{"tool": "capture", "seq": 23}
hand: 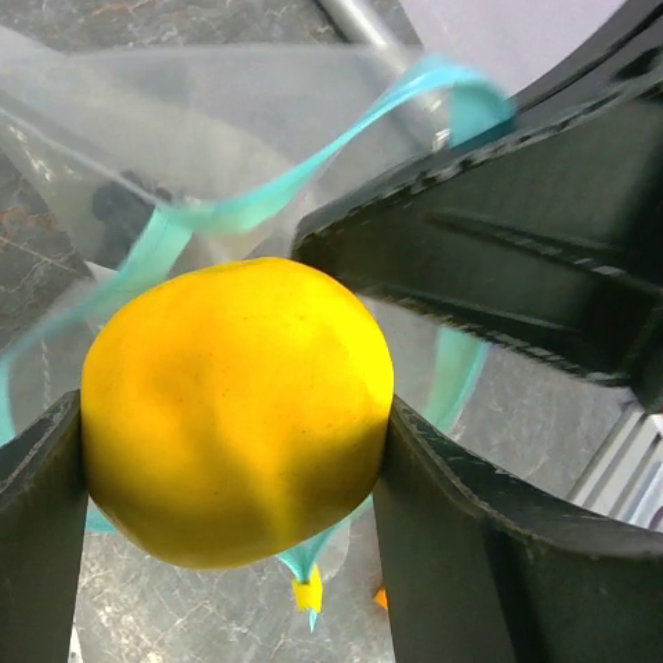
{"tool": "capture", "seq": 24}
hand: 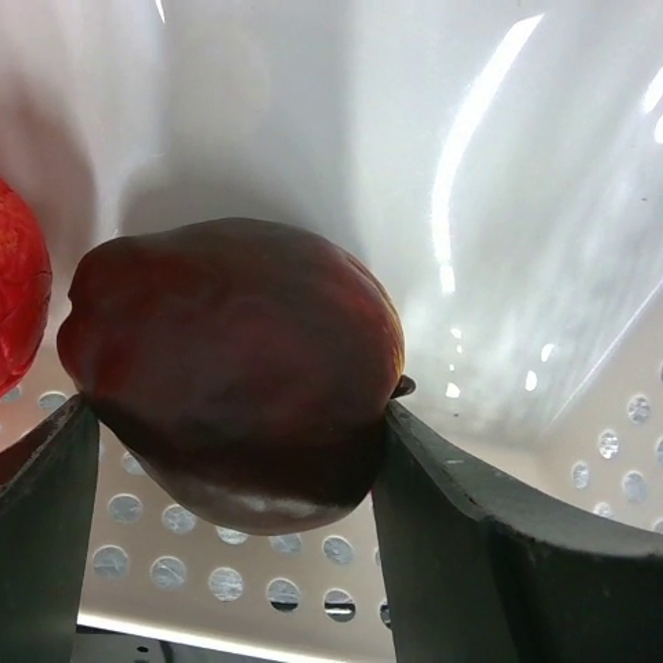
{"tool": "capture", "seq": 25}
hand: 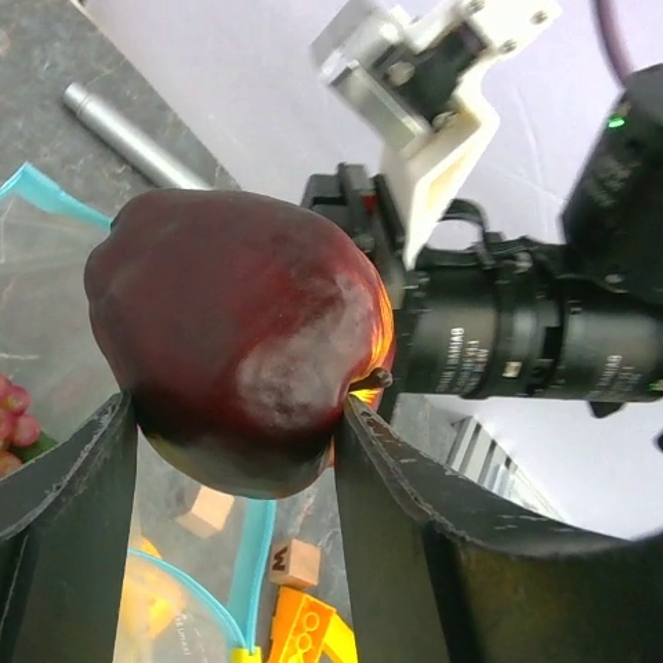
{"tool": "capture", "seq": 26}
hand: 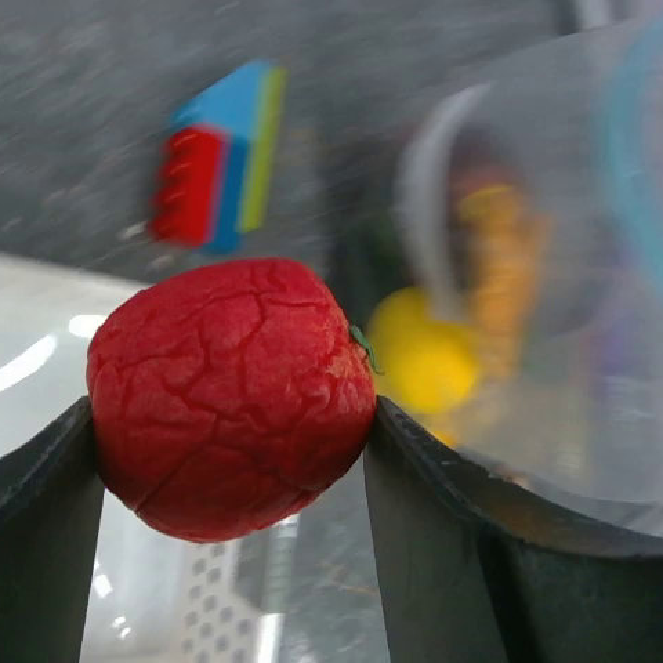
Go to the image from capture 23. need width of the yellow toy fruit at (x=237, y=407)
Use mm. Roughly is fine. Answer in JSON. {"answer_mm": 62}
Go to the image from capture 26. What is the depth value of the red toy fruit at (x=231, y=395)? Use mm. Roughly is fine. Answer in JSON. {"answer_mm": 112}
